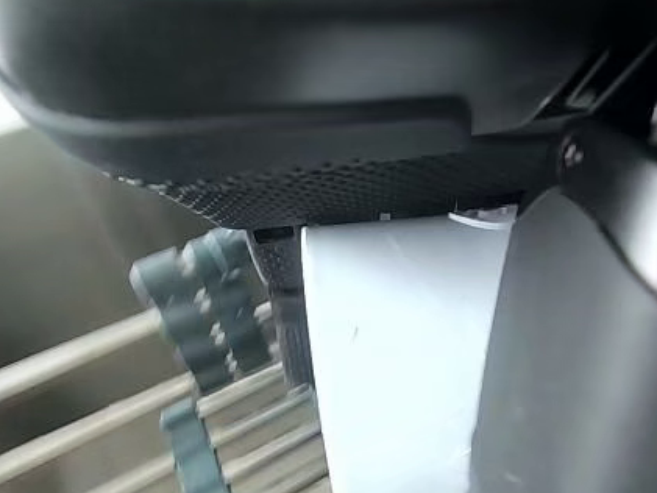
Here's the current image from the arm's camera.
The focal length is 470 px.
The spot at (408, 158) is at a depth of 6 cm.
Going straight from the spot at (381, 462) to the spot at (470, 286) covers 4 cm.
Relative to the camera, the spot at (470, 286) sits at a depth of 7 cm.
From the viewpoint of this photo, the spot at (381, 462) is 8 cm away.
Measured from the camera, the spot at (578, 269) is 5 cm away.
